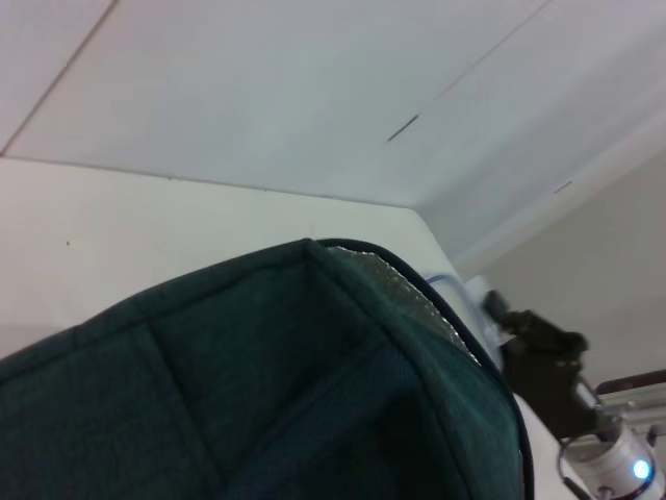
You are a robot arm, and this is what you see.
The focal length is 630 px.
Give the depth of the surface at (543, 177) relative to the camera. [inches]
43.7 in
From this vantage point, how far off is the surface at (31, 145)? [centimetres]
41.6 cm
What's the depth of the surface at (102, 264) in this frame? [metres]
0.421 m
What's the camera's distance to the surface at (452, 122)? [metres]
0.713 m
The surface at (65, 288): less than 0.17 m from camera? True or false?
false
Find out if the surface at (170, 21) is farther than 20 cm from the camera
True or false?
true
